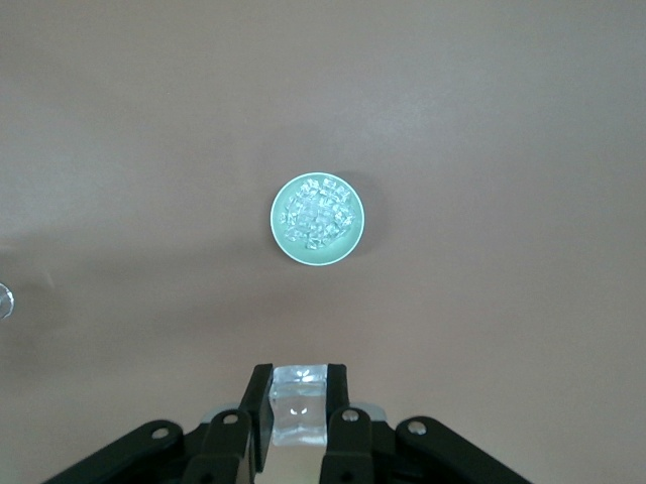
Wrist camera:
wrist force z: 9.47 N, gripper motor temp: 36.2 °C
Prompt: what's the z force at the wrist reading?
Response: The wrist z force reads 9.47 N.

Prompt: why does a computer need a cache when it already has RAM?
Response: Cache is much faster than RAM, so keeping frequently used data there cuts the time the CPU spends waiting.

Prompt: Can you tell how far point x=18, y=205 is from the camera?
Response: 62.2 centimetres

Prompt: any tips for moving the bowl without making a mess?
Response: Keep it level and move it slowly so the loose clear pieces inside don't spill out.

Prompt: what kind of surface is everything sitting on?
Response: A plain, smooth greyish-beige surface

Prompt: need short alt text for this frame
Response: Gripper near a small bowl of clear pieces

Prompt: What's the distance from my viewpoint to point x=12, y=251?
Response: 63.8 centimetres

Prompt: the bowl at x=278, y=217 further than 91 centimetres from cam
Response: no

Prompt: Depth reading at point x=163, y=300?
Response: 64.7 centimetres

